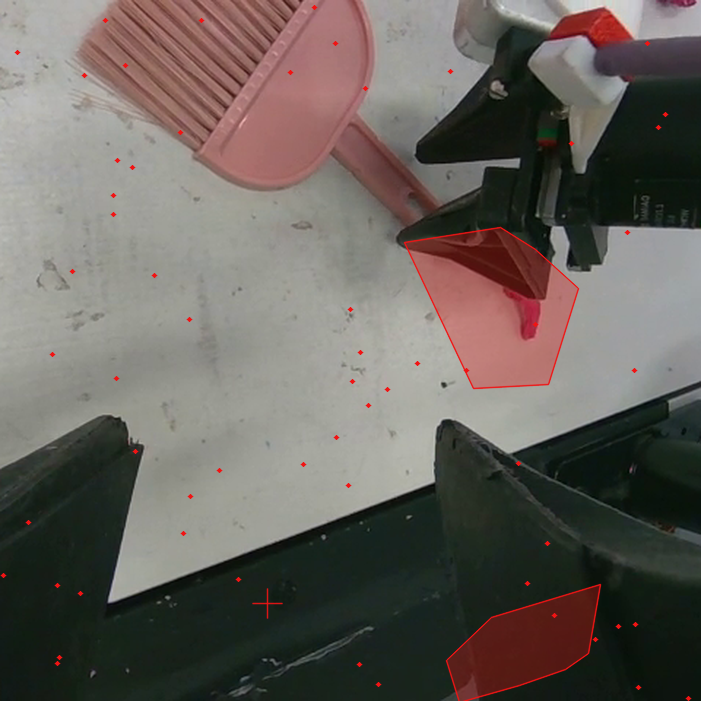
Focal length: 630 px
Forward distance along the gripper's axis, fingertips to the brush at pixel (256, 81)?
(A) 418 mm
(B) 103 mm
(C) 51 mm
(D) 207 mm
(D)
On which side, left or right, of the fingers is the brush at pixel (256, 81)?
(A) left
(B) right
(A)
